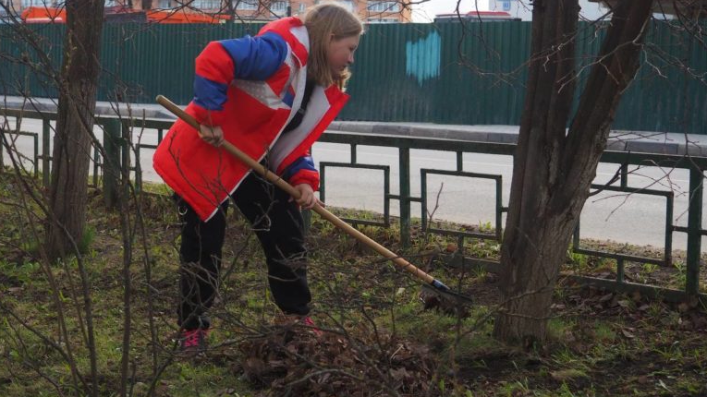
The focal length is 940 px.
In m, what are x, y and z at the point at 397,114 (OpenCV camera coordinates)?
(0.94, -1.80, 19.98)

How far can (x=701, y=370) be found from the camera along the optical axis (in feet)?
12.1

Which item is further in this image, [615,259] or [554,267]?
[615,259]

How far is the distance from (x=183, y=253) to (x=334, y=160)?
9.11 m

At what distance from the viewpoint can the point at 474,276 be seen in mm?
5312

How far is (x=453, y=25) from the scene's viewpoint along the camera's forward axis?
62.4 feet

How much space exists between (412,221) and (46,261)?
160 inches

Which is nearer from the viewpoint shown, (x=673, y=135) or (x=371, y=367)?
(x=371, y=367)

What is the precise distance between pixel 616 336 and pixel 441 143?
1.87 metres

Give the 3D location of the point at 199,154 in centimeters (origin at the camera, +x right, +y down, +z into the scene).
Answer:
(-62, -18, 380)

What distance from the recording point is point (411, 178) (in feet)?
37.2

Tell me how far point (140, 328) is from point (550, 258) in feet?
6.46

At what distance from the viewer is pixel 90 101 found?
5599mm

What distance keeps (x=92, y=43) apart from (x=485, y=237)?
262 cm

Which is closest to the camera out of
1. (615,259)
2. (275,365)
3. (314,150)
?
(275,365)

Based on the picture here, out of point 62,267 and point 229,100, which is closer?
point 229,100

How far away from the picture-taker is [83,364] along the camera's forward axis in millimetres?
3822

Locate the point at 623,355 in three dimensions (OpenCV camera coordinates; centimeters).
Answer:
(112, 65, 390)

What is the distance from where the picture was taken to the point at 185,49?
74.3 feet

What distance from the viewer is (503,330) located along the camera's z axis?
397 cm

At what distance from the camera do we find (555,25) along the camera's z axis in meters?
3.82

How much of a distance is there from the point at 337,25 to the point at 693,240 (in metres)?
2.09

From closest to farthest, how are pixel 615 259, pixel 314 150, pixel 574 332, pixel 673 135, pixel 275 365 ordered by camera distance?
pixel 275 365
pixel 574 332
pixel 615 259
pixel 314 150
pixel 673 135
